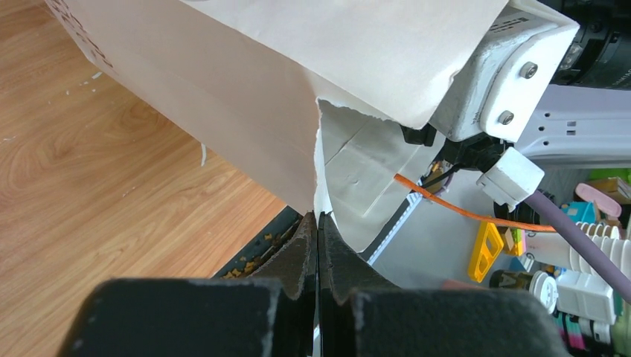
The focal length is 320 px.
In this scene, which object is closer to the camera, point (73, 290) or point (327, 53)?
point (327, 53)

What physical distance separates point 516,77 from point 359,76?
6.8 centimetres

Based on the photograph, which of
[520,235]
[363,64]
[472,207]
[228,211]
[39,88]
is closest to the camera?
[363,64]

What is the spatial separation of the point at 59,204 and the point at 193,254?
0.394 ft

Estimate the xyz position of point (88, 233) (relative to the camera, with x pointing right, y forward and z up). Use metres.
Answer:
(-0.197, 0.270, -0.044)

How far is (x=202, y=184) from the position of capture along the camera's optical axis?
12.89 inches

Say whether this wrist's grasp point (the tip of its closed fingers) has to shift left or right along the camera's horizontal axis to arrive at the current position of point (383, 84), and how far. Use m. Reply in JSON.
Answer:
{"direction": "right", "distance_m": 0.019}

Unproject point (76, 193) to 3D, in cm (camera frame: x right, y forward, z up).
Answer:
(-20.4, 26.4, -0.9)

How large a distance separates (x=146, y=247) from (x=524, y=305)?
0.33m

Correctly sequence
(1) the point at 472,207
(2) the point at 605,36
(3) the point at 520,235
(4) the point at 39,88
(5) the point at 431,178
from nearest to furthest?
1. (2) the point at 605,36
2. (4) the point at 39,88
3. (5) the point at 431,178
4. (1) the point at 472,207
5. (3) the point at 520,235

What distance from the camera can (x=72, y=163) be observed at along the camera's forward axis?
0.860 ft

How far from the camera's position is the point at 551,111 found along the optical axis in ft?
1.26

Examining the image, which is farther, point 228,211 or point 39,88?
point 228,211

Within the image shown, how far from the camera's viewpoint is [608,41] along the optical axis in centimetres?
16.4

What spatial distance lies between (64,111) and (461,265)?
653mm

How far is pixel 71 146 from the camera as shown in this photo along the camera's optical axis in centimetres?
26.2

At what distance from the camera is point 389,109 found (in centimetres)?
8.9

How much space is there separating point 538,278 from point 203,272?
633 millimetres

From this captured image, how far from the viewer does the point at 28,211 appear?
0.808 ft

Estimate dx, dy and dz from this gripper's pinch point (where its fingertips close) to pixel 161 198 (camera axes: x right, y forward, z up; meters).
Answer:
(-0.151, 0.155, 0.002)

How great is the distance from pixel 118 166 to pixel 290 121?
238 millimetres

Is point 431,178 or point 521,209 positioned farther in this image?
point 521,209

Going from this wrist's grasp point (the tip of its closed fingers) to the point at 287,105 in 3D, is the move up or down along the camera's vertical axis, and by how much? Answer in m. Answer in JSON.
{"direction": "up", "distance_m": 0.043}

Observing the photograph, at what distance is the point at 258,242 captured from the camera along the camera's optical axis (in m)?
0.38

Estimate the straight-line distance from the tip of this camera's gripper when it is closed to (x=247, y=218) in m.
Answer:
0.23

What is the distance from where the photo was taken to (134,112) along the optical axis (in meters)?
0.29

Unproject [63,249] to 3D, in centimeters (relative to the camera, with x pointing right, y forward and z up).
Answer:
(-21.0, 25.9, -5.5)
